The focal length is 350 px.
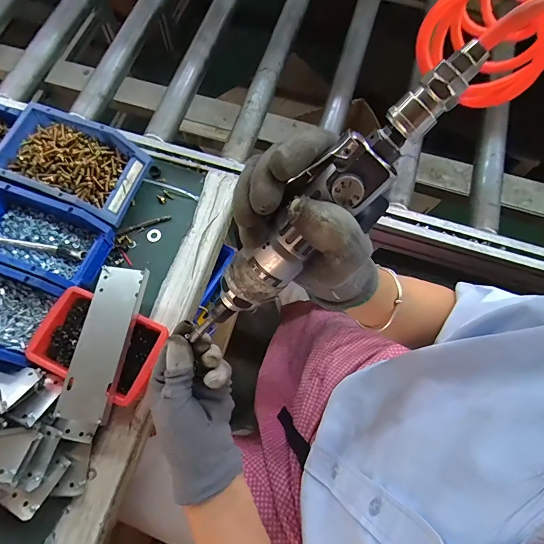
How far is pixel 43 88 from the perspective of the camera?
1.010 metres

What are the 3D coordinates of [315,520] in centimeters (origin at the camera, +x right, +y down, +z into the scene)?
(3.9, 22.3, 31.7)

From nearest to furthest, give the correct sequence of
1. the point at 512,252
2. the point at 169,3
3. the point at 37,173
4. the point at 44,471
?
the point at 44,471 < the point at 37,173 < the point at 512,252 < the point at 169,3

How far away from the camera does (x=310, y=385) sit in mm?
615

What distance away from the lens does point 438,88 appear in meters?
0.174

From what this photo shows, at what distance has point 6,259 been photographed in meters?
0.436

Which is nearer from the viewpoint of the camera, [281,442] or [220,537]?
[220,537]

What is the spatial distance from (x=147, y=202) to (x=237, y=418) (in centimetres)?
81.4

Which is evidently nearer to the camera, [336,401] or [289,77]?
[336,401]

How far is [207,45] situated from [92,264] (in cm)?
53.3

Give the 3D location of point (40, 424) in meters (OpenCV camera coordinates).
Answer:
(-0.267, 0.176, 0.409)

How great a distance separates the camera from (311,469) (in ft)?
1.204

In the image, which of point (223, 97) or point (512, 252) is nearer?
point (512, 252)

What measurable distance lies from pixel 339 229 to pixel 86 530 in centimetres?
44.7

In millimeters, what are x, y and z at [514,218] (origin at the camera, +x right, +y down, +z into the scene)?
(611, -135, 894)

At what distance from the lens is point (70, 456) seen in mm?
424

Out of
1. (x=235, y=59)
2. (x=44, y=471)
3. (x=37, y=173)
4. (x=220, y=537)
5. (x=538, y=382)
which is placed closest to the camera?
(x=538, y=382)

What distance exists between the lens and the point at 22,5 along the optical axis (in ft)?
3.472

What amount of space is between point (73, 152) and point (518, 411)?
0.570 metres

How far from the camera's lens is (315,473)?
35.7 centimetres

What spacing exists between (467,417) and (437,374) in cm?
5.0

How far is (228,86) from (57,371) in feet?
4.488

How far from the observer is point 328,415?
41.0cm
